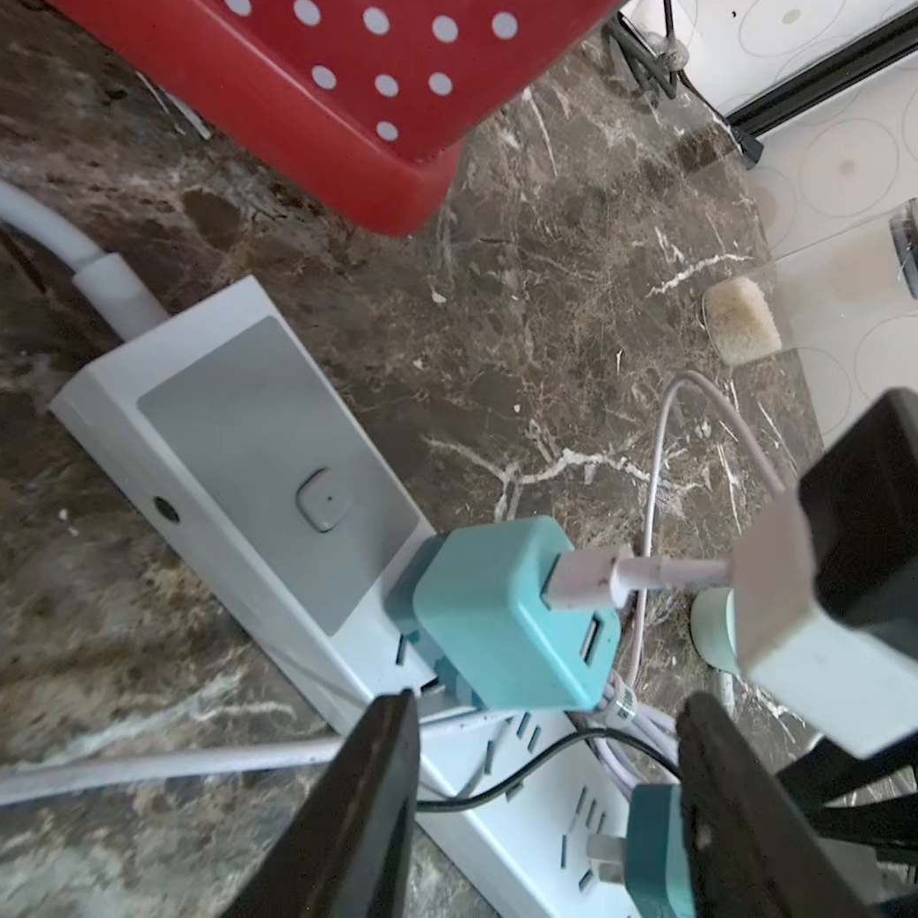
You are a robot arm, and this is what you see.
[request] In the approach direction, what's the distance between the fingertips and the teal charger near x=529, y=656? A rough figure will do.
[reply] 3 centimeters.
